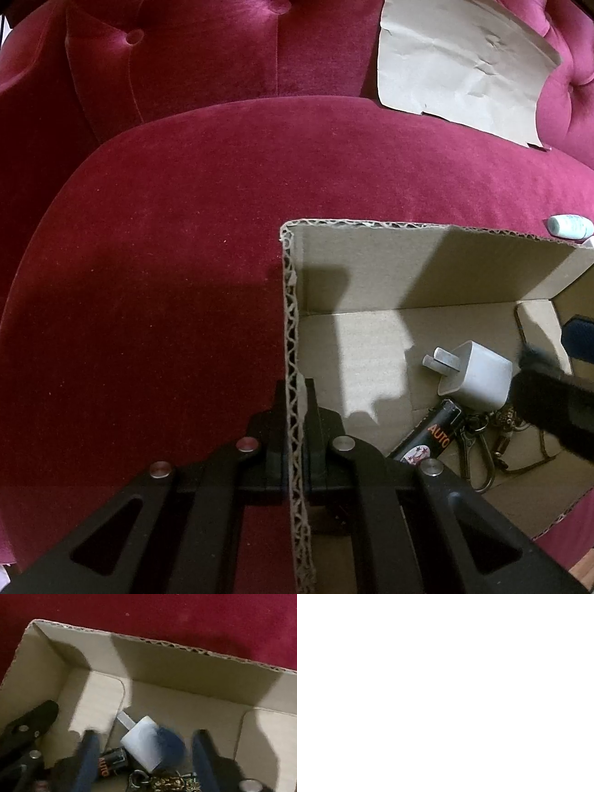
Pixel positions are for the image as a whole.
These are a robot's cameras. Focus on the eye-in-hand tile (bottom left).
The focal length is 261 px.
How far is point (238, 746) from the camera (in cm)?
17.2
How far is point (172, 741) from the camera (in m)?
0.162
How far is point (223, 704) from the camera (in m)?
0.185
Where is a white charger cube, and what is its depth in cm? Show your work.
Location: (142, 742)
Edges: (131, 727), (162, 758)
Apparent size = sqrt((162 - 131)^2 + (758 - 727)^2) = 44 px
True size ≈ 2.8 cm
Depth = focal length * true size / apparent size = 261 * 2.8 / 44 = 16.6 cm
